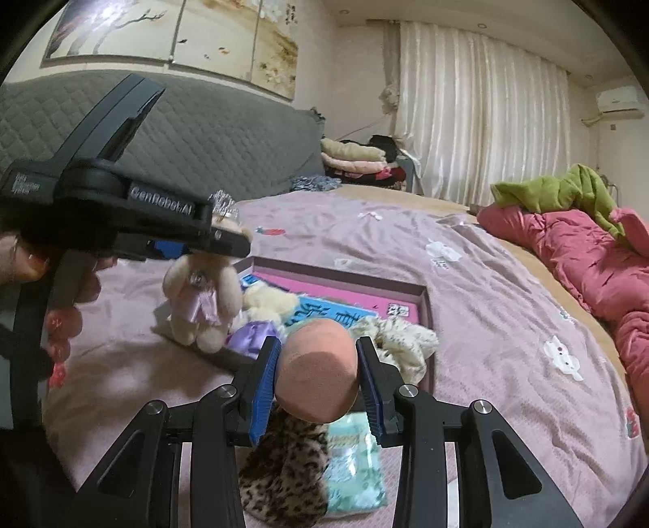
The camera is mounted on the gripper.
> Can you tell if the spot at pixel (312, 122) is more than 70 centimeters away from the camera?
yes
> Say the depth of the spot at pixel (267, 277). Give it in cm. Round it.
approximately 42 centimeters
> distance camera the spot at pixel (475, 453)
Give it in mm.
approximately 47 millimeters
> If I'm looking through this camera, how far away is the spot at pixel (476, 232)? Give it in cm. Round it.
approximately 65 centimeters
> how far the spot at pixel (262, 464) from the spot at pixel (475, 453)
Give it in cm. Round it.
approximately 14 centimeters
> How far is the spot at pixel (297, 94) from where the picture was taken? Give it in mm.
approximately 1670 millimeters
